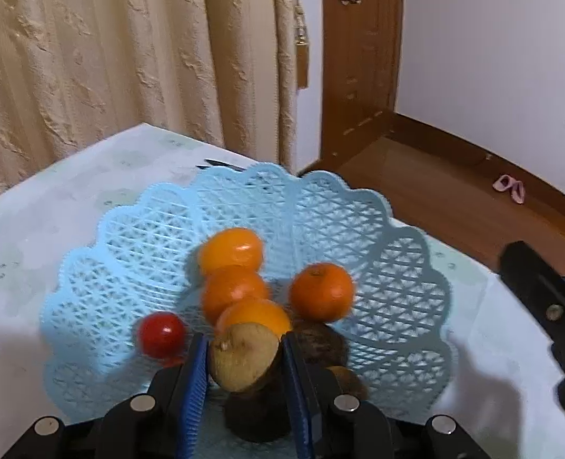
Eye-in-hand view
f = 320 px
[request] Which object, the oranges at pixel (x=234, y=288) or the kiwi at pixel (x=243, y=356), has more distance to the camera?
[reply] the oranges
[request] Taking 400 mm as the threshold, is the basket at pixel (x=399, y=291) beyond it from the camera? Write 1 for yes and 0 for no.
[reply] 0
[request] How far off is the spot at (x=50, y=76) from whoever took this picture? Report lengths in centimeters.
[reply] about 40 cm
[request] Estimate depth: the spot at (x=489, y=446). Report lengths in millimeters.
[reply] about 127 mm
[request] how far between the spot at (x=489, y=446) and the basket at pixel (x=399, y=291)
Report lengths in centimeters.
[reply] about 11 cm
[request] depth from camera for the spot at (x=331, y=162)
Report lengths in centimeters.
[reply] about 173 cm
